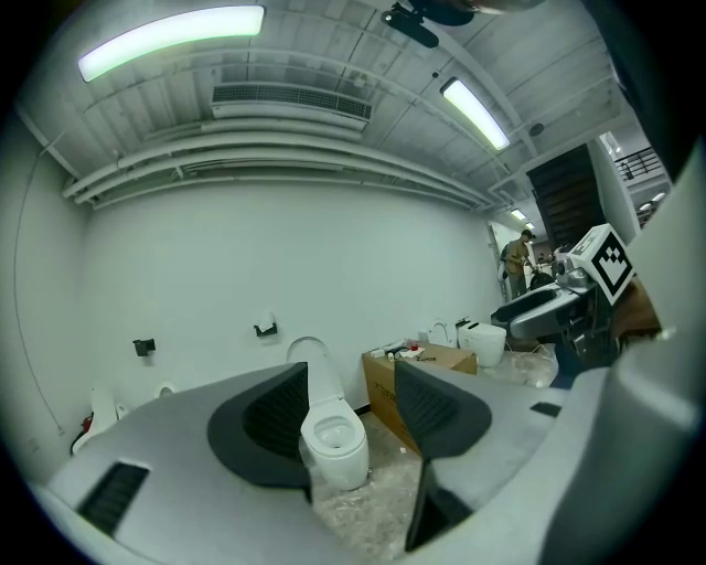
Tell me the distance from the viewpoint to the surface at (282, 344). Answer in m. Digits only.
1.32
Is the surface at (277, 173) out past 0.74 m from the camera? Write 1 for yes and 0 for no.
1
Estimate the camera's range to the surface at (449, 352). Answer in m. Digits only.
1.19
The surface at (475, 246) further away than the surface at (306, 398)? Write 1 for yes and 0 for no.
1
